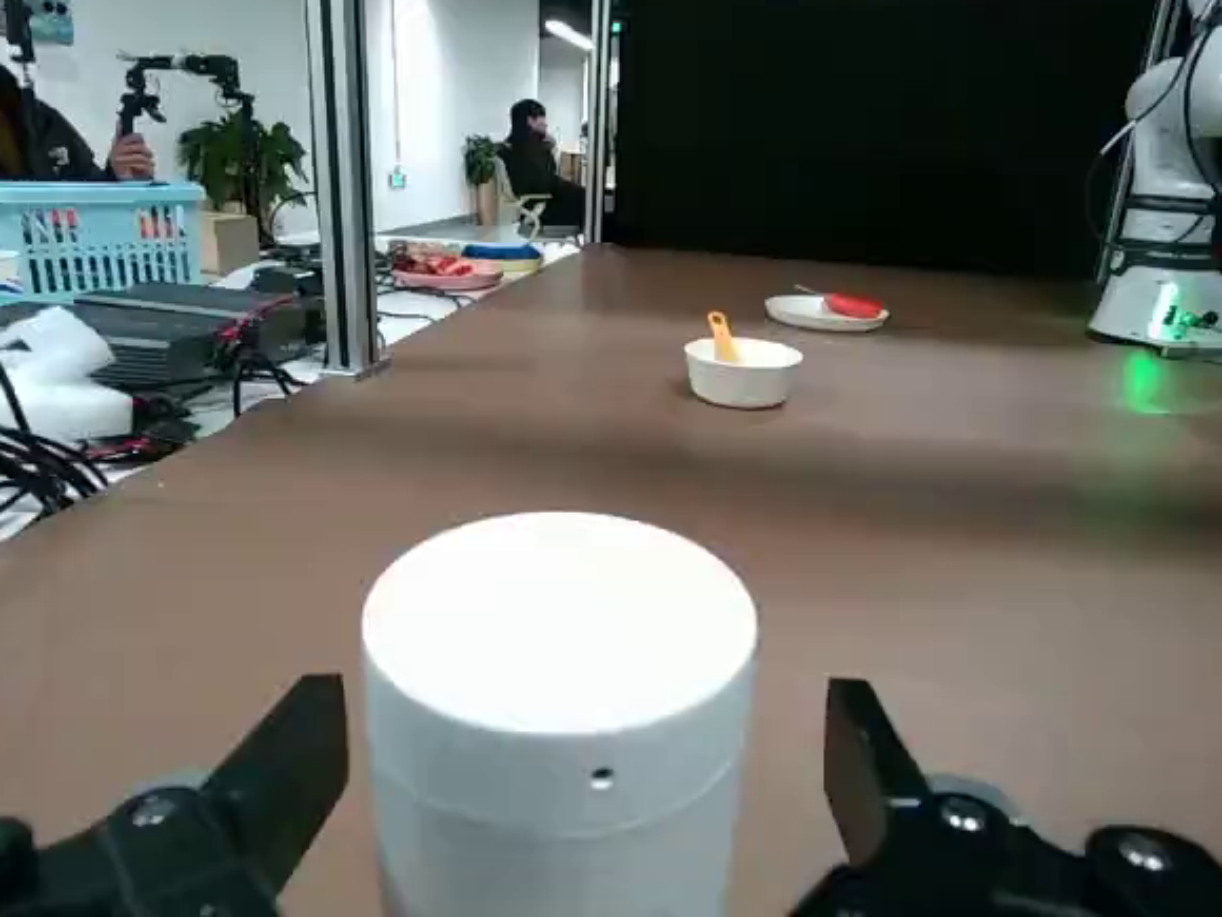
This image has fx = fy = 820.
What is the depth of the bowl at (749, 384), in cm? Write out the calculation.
Real size ≈ 10.1 cm
Edges: (690, 373), (793, 373)
Size in pixels = 793 - 690 = 103 px
Distance from the camera = focal length * real size / size in pixels = 820 * 10.1 / 103 = 80.4 cm
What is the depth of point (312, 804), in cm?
12.8
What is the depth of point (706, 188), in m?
1.870
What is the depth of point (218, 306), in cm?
86.5
